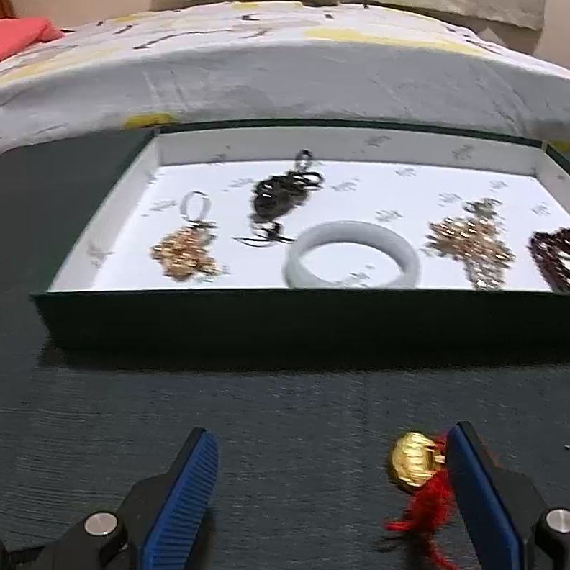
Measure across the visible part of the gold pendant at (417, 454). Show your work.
Real size ~ 2.0 cm
Edge pixels: (392, 479), (433, 440)
Apparent size = sqrt((433 - 392)**2 + (479 - 440)**2) = 57 px
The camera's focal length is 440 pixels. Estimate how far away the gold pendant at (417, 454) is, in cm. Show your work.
Distance = focal length * real size / apparent size = 440 * 2.0 / 57 = 15.4 cm
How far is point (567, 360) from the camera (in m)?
0.192
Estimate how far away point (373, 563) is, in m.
0.124
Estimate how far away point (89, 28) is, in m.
1.217
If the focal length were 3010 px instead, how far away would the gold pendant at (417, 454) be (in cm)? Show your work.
Distance = focal length * real size / apparent size = 3010 * 2.0 / 57 = 105.6 cm
